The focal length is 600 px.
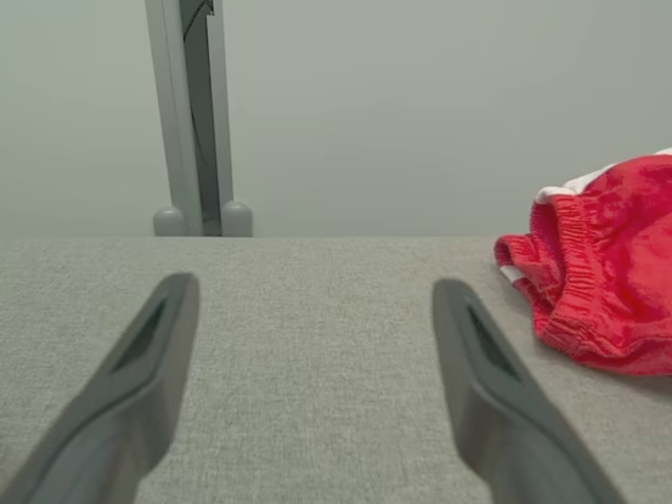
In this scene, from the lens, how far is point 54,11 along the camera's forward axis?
0.63m

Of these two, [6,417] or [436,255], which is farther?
[436,255]

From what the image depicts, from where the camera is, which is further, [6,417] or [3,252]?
[3,252]

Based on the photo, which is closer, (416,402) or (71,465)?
(71,465)

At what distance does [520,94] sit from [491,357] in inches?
26.88

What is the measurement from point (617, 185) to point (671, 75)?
1.541ft

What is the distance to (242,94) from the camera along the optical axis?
2.288 ft

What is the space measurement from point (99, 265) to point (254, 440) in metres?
0.19

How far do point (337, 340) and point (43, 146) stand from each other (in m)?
0.55

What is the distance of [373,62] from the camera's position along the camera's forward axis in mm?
686

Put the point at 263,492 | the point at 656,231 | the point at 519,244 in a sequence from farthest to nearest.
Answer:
the point at 519,244, the point at 656,231, the point at 263,492

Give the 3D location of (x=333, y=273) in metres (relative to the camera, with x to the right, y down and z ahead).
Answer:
(-0.002, 0.014, 0.377)

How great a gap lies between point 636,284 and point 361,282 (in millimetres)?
149

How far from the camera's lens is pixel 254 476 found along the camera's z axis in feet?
0.74

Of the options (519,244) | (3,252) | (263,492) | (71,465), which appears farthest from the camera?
(3,252)

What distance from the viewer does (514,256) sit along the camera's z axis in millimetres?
350

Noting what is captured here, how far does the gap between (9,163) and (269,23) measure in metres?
0.35

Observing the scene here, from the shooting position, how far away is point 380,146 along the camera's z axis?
73.5cm

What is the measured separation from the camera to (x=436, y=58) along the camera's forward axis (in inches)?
26.99

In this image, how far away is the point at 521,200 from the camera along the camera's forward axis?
2.544 feet

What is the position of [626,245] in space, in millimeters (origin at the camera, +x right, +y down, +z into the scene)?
(157, -3, 325)

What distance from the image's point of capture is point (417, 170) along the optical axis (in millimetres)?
751

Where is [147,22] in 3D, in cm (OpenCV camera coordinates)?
(-20.4, -24.9, 64.1)
